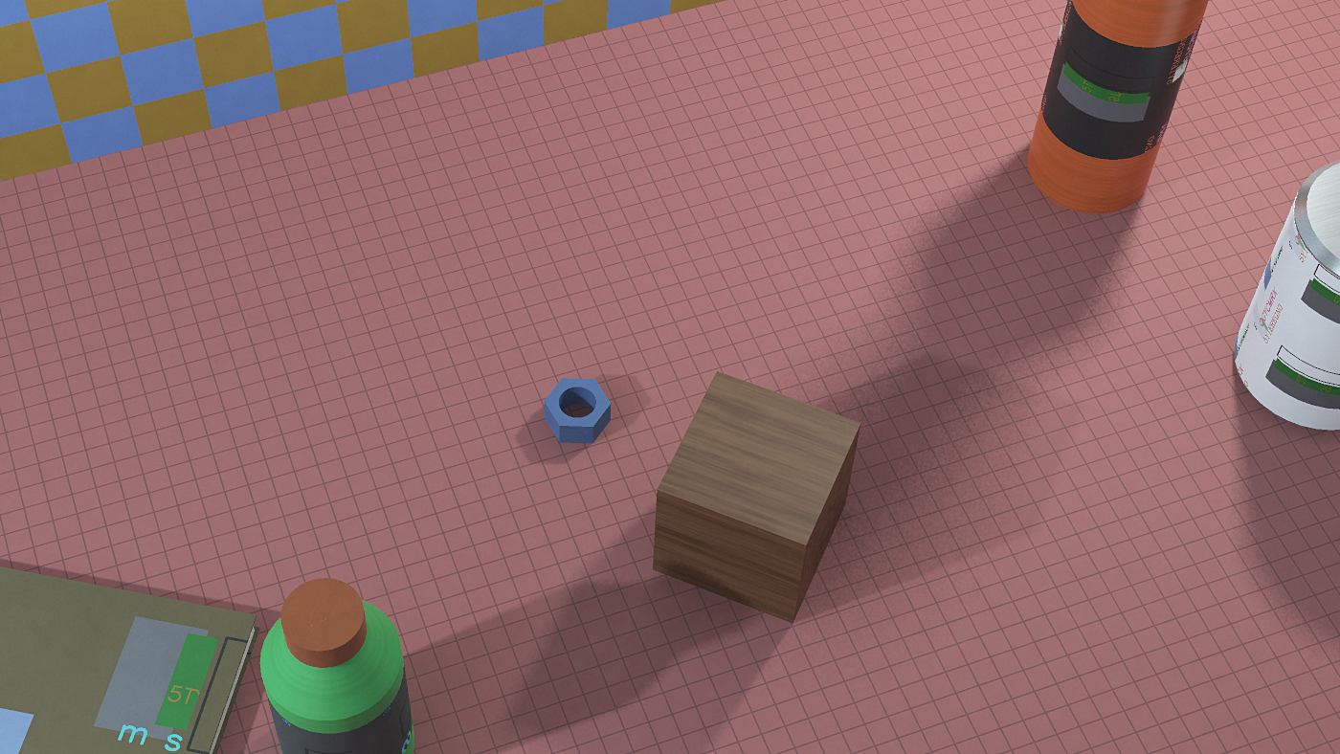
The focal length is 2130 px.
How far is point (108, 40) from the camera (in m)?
1.195
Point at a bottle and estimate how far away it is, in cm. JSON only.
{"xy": [336, 675], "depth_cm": 77.6}
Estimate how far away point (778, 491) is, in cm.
85.9
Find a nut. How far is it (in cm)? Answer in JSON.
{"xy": [581, 396], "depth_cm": 95.3}
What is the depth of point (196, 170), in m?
1.029
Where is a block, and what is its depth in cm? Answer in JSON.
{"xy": [753, 496], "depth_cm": 85.7}
